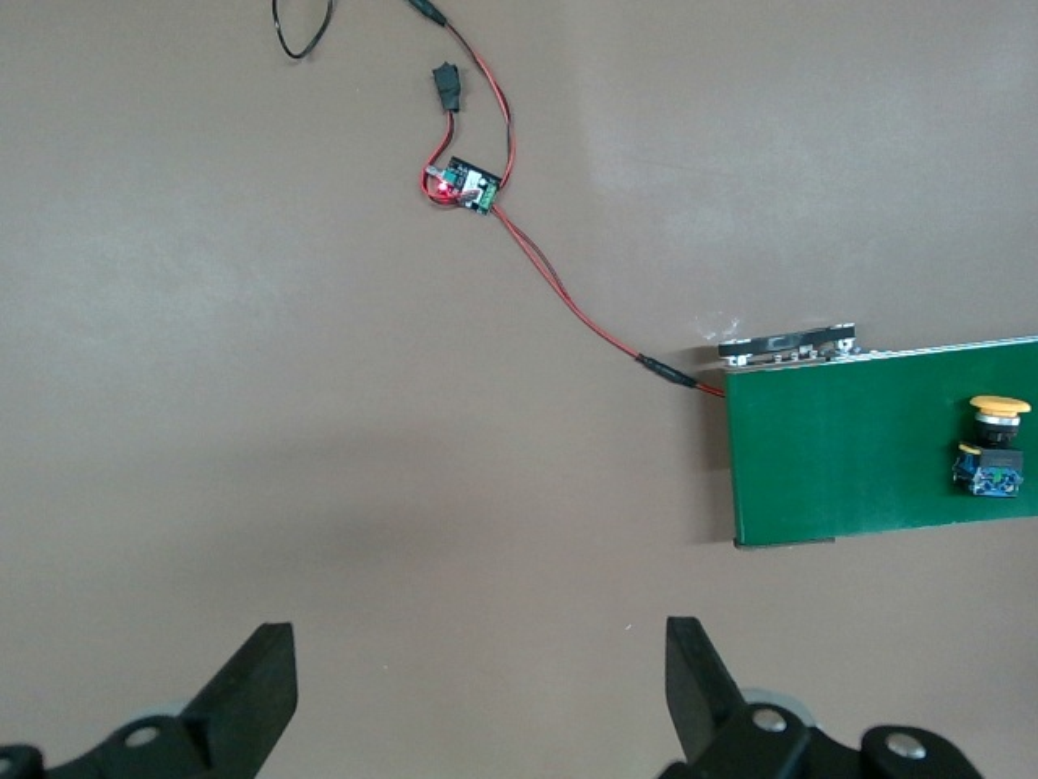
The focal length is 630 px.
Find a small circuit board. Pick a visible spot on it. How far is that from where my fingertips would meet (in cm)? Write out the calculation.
Where the fingertips would meet: at (484, 634), depth: about 16.4 cm
Small circuit board: at (471, 182), depth: about 55.4 cm
Forward = object depth - fingertip depth = 55.4 - 16.4 = 39.0 cm
Right of the fingertips: about -3.6 cm
Down from the fingertips: about -25.1 cm
Total distance = sqrt(forward^2 + right^2 + down^2) = sqrt(39.0^2 + (-3.6)^2 + (-25.1)^2) = 46.5 cm
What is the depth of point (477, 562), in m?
0.61
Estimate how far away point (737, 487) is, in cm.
53.0
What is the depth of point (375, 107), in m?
0.56
